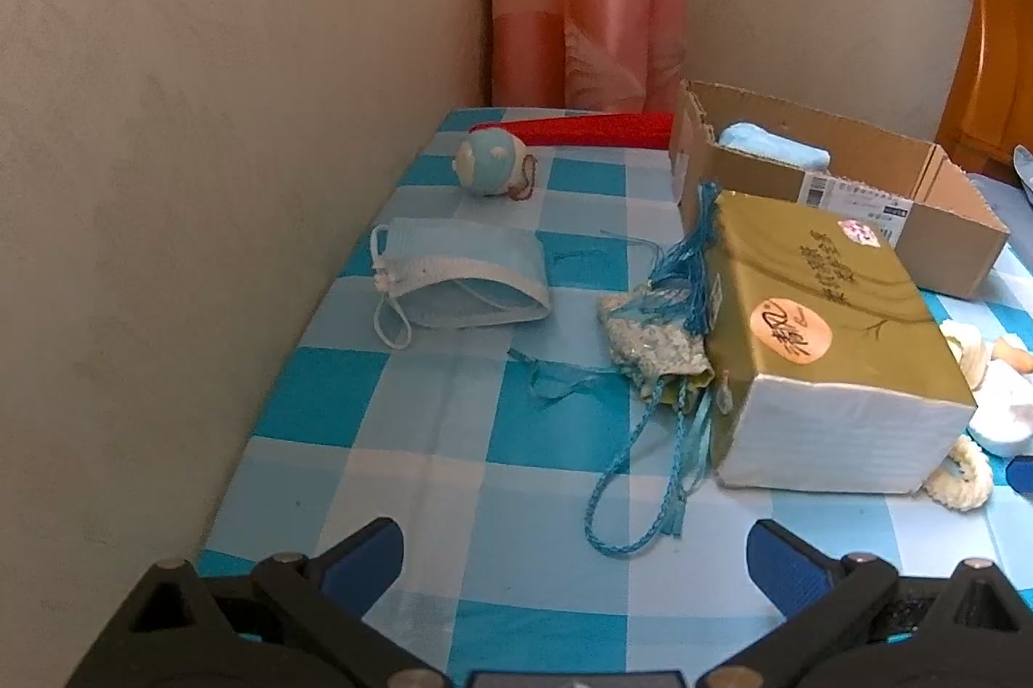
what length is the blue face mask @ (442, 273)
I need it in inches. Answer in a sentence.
The span of the blue face mask @ (442, 273) along its longest direction is 3.2 in.
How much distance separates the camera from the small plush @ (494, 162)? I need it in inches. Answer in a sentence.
The distance from the camera to the small plush @ (494, 162) is 12.5 in.
